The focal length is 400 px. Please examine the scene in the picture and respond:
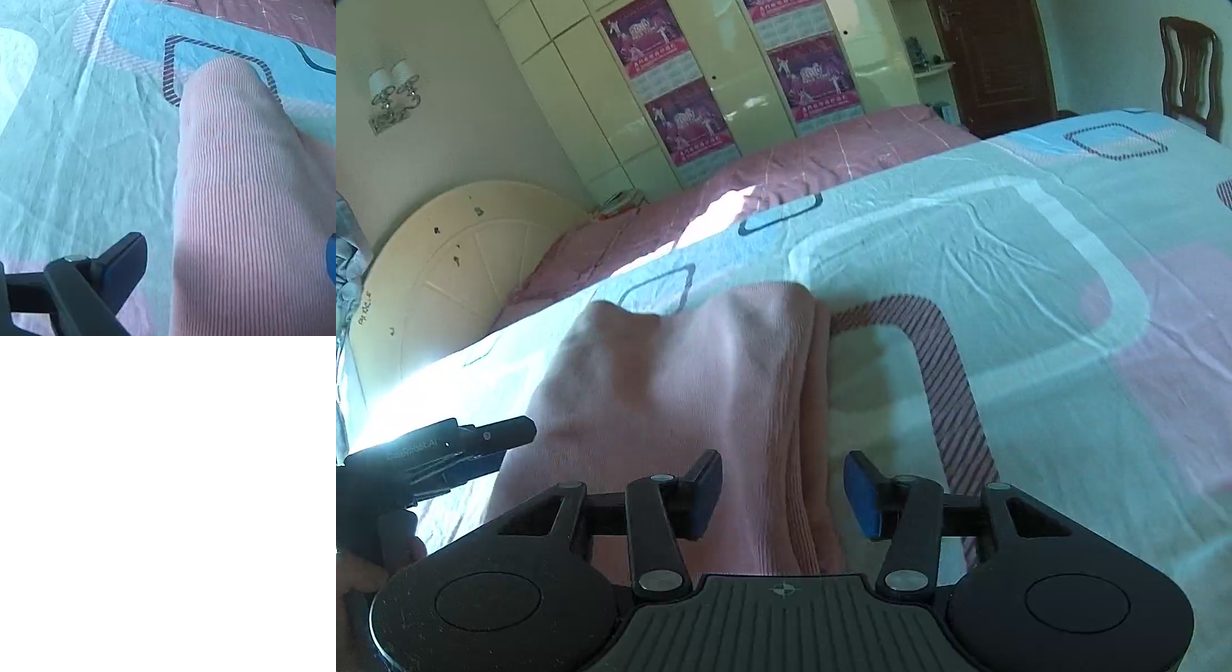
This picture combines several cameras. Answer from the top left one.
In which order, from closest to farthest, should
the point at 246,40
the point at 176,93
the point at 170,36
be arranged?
the point at 176,93, the point at 170,36, the point at 246,40

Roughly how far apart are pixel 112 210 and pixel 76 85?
0.350 feet

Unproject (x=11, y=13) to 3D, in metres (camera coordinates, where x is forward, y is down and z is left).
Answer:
(0.316, -0.131, 0.143)

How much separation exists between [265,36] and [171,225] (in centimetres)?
29.7

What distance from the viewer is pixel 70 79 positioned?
0.280 metres

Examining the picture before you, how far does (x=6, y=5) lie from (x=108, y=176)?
0.210 metres

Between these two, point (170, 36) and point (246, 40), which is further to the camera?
point (246, 40)

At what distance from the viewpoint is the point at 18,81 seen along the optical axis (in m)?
0.263

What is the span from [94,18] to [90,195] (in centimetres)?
19.9

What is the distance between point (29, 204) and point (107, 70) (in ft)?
0.444

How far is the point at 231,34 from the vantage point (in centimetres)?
40.1

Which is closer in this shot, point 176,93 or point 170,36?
point 176,93

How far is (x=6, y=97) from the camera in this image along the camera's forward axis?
9.83 inches

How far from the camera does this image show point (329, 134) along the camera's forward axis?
326 mm

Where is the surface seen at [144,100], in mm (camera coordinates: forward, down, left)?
(287, -49, 17)

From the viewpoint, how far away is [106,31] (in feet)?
1.101

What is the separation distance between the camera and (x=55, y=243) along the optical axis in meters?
0.192

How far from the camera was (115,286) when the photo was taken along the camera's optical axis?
11.5 centimetres

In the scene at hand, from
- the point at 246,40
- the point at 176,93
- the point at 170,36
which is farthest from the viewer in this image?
the point at 246,40

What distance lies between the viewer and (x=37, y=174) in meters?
0.217

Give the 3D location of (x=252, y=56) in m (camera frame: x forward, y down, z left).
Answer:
(0.384, -0.112, -0.083)

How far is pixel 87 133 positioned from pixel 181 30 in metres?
0.180
